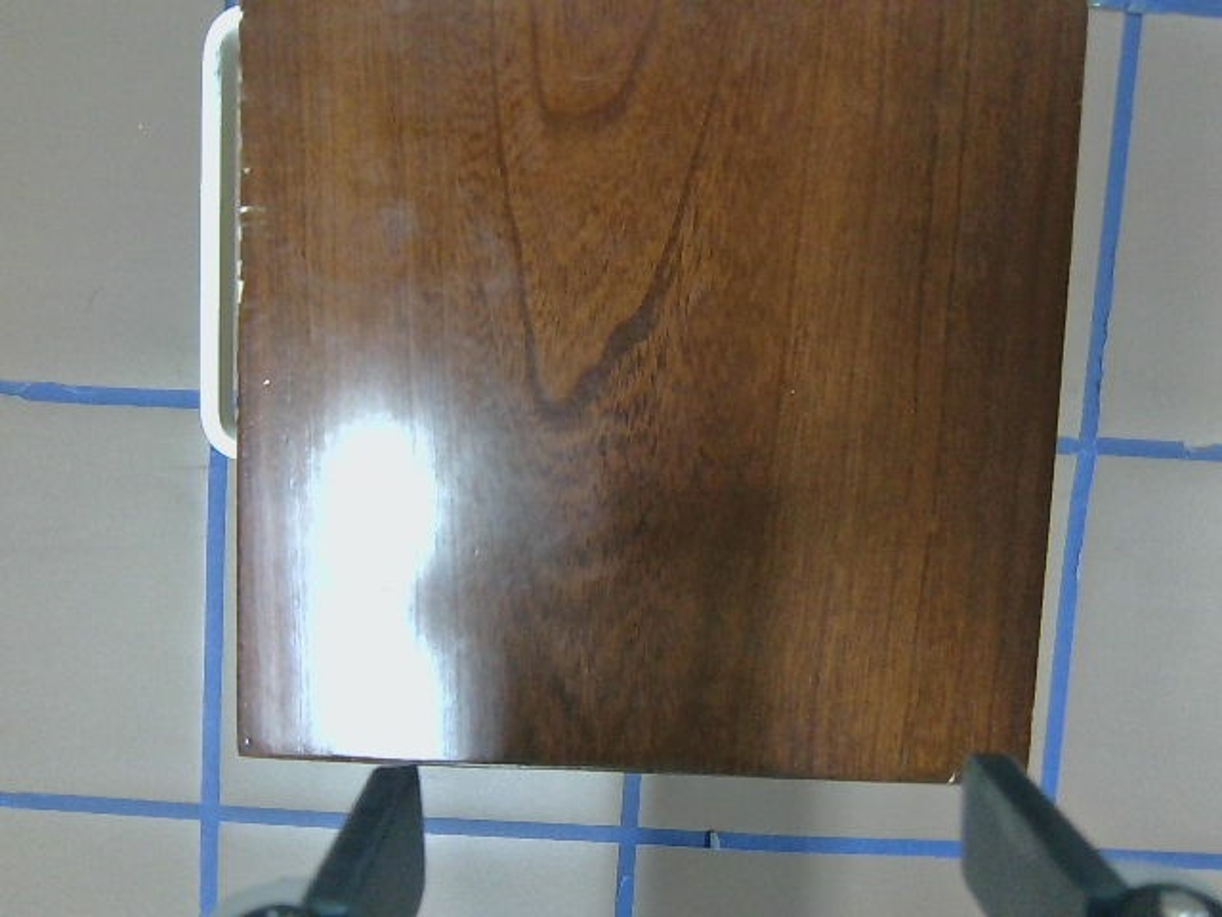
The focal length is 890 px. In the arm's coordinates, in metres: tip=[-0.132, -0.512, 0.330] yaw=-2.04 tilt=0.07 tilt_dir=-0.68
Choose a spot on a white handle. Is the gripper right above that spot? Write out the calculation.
White handle: pixel (218, 113)
Spot straight below the gripper: (652, 623)
Gap right in the image ≈ -0.153 m
Gap up in the image ≈ 0.179 m
Image right, in the arm's axes = (cos(yaw), sin(yaw)) = (cos(-2.04), sin(-2.04)) = (-0.452, -0.892)
Image up, in the arm's axes = (-sin(yaw), cos(yaw)) = (0.892, -0.452)
Move = gap right · image right + gap up · image up = -0.153 · (-0.452, -0.892) + 0.179 · (0.892, -0.452) = (0.229, 0.056) m
Target = tip + move = (-0.132, -0.512) + (0.229, 0.056) = (0.097, -0.456) m
Distance to move = √(0.229² + 0.056²) = 0.236 m
Lined up (within 0.02 m)? 0.236 ≥ 0.02, so no
